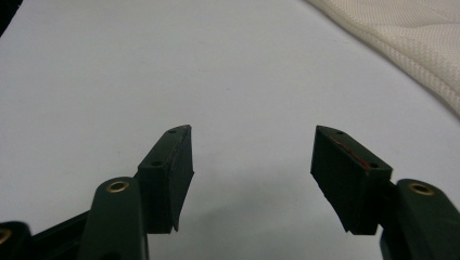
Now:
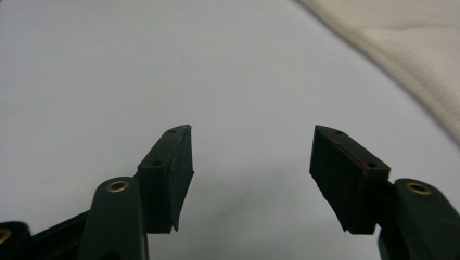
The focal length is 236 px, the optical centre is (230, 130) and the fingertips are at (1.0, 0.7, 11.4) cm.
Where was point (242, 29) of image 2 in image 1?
[251, 29]
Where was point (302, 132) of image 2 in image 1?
[306, 132]
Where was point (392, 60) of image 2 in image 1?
[406, 56]
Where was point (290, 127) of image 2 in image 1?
[298, 125]
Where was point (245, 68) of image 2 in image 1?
[253, 67]
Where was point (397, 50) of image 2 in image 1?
[412, 46]
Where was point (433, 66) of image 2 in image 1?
[450, 61]
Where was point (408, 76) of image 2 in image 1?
[424, 71]
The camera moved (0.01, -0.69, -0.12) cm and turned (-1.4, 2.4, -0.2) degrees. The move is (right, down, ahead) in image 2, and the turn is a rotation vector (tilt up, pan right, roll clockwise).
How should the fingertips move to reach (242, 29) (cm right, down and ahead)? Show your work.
Match in image 1: (251, 29)
Lens distortion: small
Without the rotation = (251, 29) rotated by (1.4, -2.4, 0.2) degrees = (242, 22)
Parallax in y = 22 − 29 = -7 px, too small to triangulate
Depth ≈ 26.8 cm
Right of the camera = (x − centre x) × depth / focal length = (242 − 230) × 26.8 / 236 = 1.4 cm
Down from the camera = (y − centre y) × depth / focal length = (29 − 130) × 26.8 / 236 = -11.5 cm
From the fingertips = (right, down, depth) − fingertips = (1.4, -11.5, 26.8) − (1.0, 0.7, 11.4) = (0.4, -12.2, 15.4) cm
Between the fingers? no
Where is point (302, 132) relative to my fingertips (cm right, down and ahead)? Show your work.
Match in image 1: (306, 132)
Lens distortion: small
Without the rotation = (306, 132) rotated by (1.4, -2.4, 0.2) degrees = (295, 126)
Parallax in x = 295 − 302 = -7 px, too small to triangulate
Depth ≈ 17.2 cm
Right of the camera = (x − centre x) × depth / focal length = (302 − 230) × 17.2 / 236 = 5.2 cm
Down from the camera = (y − centre y) × depth / focal length = (132 − 130) × 17.2 / 236 = 0.1 cm
From the fingertips = (right, down, depth) − fingertips = (5.2, 0.1, 17.2) − (1.0, 0.7, 11.4) = (4.2, -0.6, 5.8) cm
Between the fingers? no
